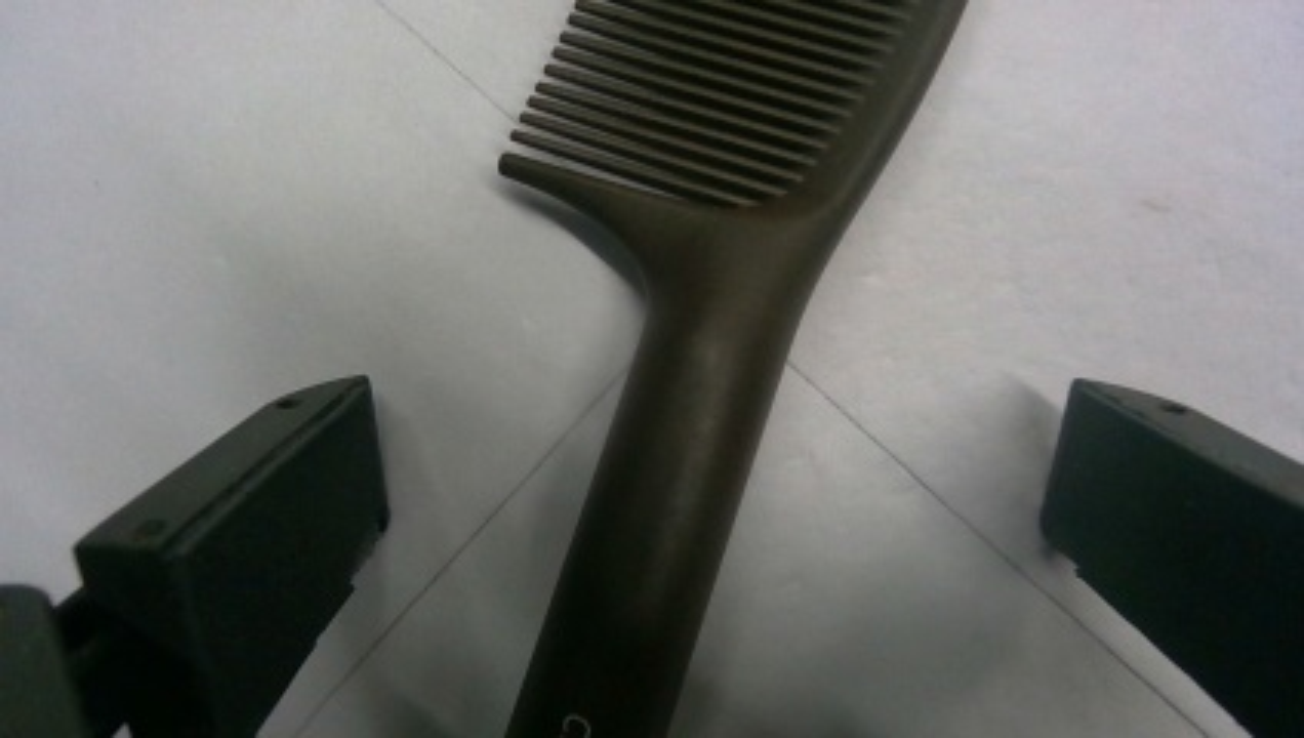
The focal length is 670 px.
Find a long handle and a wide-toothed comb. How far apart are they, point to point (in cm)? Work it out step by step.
Long handle: pixel (613, 653), depth ≈ 7.6 cm
Wide-toothed comb: pixel (711, 121), depth ≈ 9.2 cm
Difference in the image plane ≈ 6.8 cm
Depth difference = 9.2 - 7.6 = 1.6 cm
Distance = √(difference in the image plane² + depth difference²) = √(6.8² + 1.6²) = 7.0 cm
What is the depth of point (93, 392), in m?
0.098
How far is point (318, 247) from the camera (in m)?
0.099
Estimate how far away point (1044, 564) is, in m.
0.096
